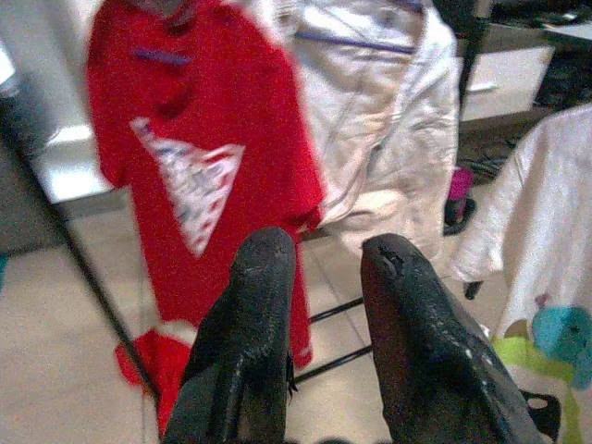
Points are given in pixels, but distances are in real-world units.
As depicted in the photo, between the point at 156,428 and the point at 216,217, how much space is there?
506 mm

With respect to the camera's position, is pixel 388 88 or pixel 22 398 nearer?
pixel 388 88

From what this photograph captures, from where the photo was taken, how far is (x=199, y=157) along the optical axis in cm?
46.5

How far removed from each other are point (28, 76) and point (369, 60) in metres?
0.999

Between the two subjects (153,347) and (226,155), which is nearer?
(226,155)

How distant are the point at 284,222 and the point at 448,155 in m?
0.255

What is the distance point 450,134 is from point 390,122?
0.285 feet

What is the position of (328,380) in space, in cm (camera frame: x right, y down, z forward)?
(6.7, 34.9, 81.7)

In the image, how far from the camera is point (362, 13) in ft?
1.434

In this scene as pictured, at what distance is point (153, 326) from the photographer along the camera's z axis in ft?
2.933

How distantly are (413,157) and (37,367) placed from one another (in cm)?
90.7

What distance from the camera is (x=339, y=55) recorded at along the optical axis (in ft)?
1.560

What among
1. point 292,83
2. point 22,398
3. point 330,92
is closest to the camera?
point 292,83

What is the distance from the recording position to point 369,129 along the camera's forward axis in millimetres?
502

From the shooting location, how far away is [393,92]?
1.514 ft

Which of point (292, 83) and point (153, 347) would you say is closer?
point (292, 83)

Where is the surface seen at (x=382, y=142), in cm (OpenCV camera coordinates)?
(11.6, -10.8, 51.5)

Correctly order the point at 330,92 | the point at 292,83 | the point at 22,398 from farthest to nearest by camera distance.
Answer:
the point at 22,398 → the point at 330,92 → the point at 292,83

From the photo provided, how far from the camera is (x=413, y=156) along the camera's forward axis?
0.526 m

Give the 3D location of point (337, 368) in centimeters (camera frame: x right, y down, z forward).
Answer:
(8.7, 33.1, 83.8)

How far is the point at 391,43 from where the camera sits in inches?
17.11

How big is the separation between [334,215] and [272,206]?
0.459 feet

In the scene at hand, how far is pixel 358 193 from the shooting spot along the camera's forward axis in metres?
0.573
